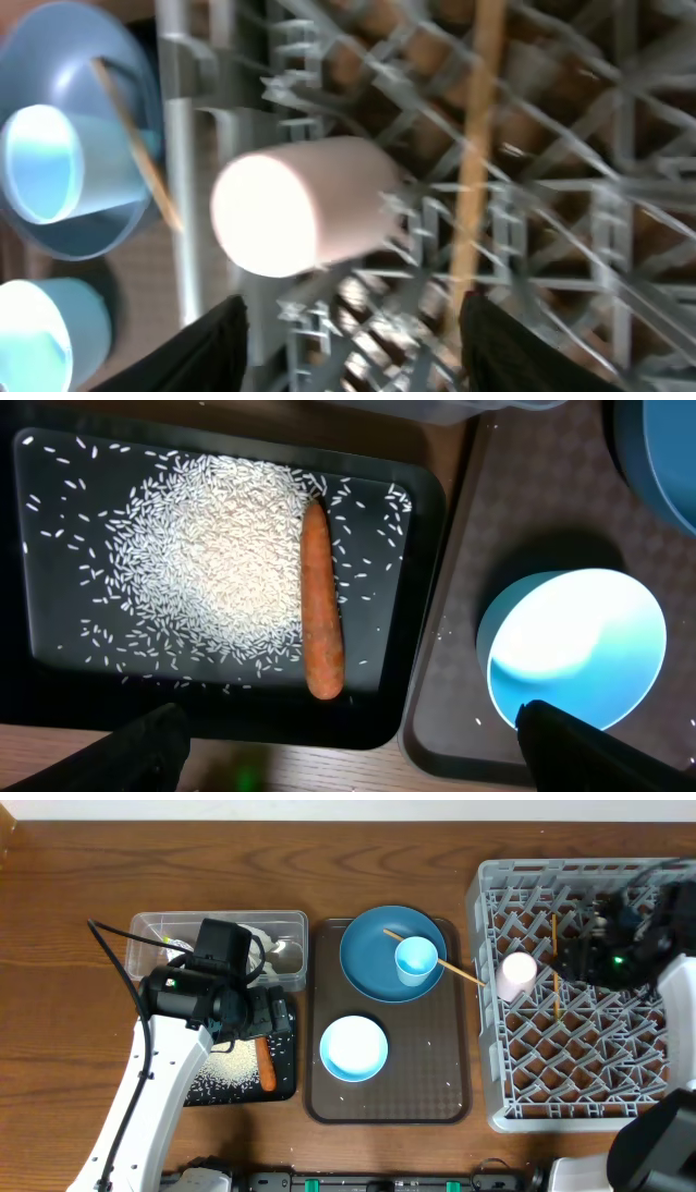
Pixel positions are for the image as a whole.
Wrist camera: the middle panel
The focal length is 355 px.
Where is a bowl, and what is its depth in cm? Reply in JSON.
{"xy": [575, 651], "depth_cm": 27.0}
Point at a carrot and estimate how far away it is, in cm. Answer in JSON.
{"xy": [321, 601], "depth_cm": 22.6}
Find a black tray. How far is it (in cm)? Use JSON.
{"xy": [419, 617], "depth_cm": 23.5}
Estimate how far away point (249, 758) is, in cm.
28.0
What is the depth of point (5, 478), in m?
0.21
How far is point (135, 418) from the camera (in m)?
0.21
